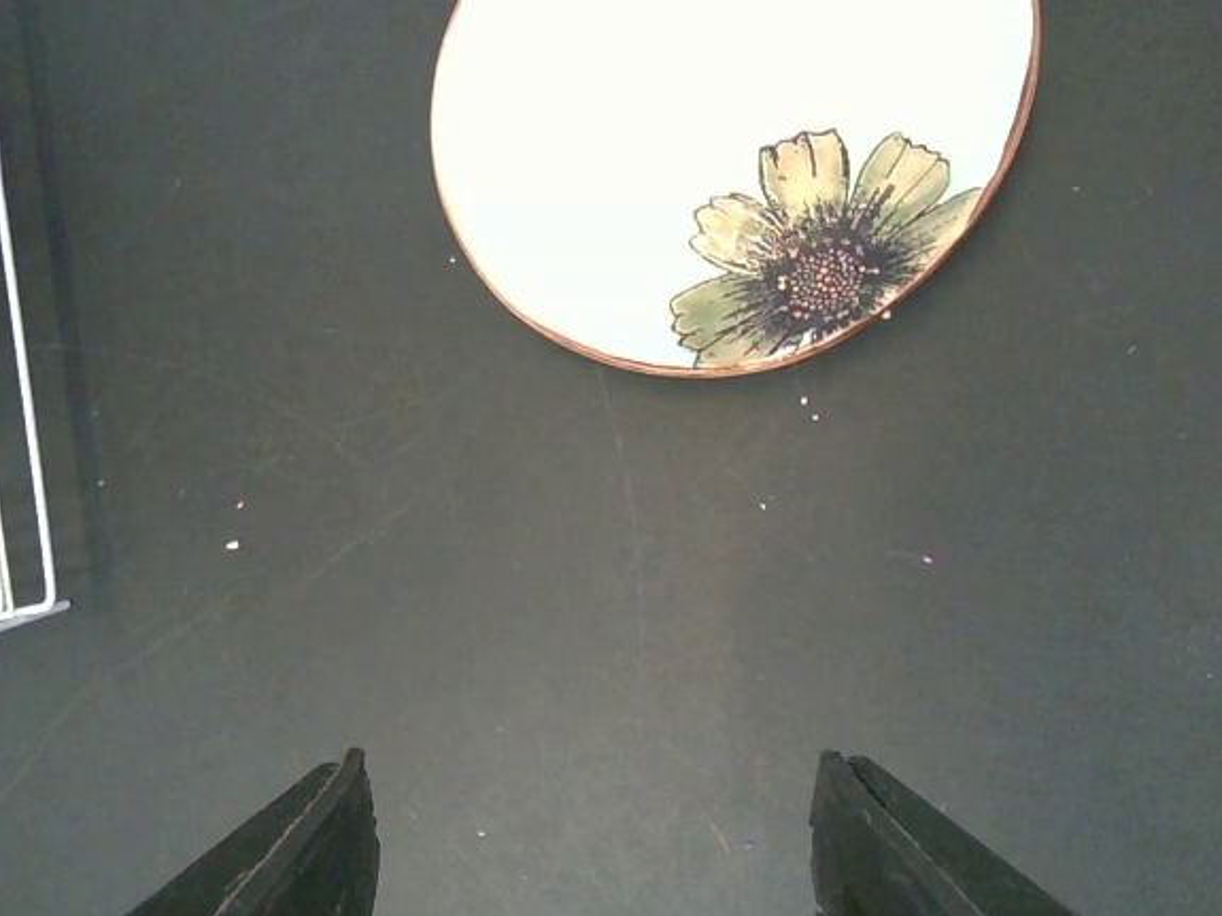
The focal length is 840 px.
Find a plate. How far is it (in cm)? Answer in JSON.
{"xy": [693, 190], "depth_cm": 29.3}
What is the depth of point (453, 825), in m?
0.328
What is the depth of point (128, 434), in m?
0.378
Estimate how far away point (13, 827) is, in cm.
39.9
